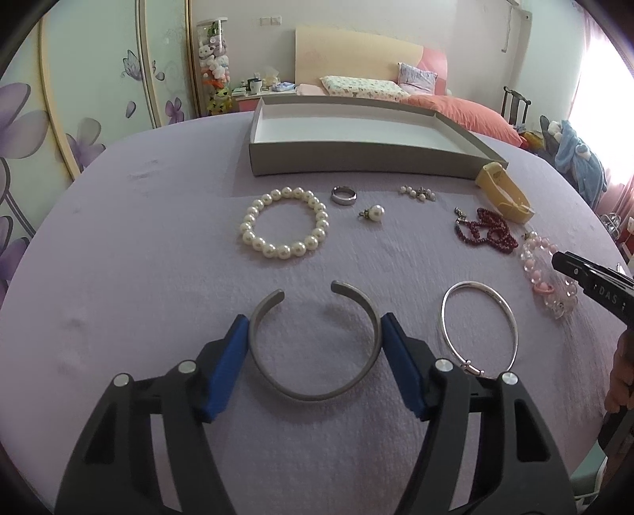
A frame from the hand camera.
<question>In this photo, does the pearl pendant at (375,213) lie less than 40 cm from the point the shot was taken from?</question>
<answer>Yes.</answer>
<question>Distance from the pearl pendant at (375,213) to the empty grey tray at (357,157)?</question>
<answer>7.3 cm.</answer>
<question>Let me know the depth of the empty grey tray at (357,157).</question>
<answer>21.9 cm.</answer>
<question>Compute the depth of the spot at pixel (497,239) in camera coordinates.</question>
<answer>18.6 cm.</answer>
